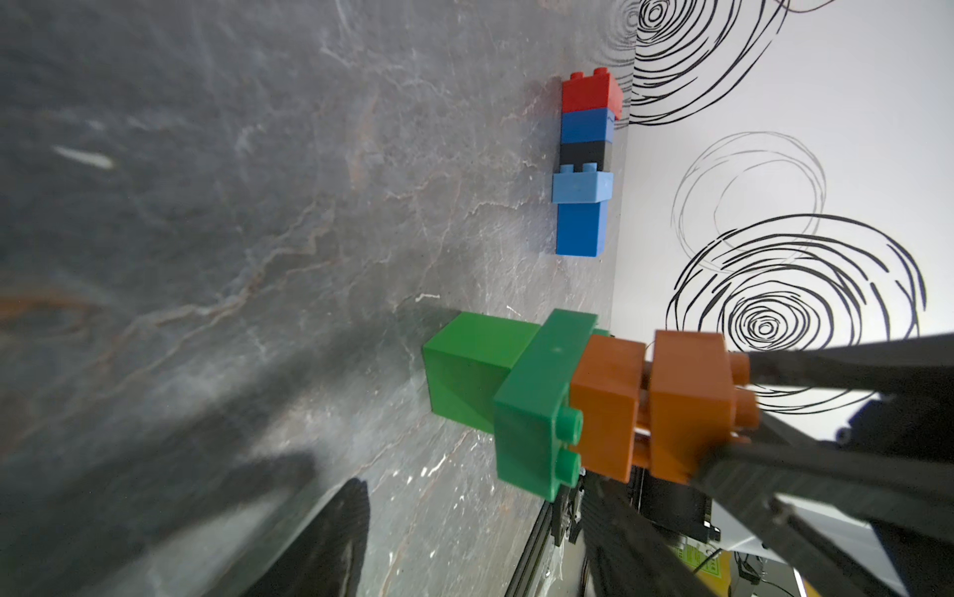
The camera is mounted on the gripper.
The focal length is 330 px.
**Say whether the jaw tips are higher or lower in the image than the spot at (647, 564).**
The jaw tips are higher in the image.

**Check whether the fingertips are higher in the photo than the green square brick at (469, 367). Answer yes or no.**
No.

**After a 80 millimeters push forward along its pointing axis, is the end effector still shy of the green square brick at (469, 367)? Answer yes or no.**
no

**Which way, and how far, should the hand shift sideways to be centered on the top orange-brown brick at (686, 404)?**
Estimate: 55 millimeters right.

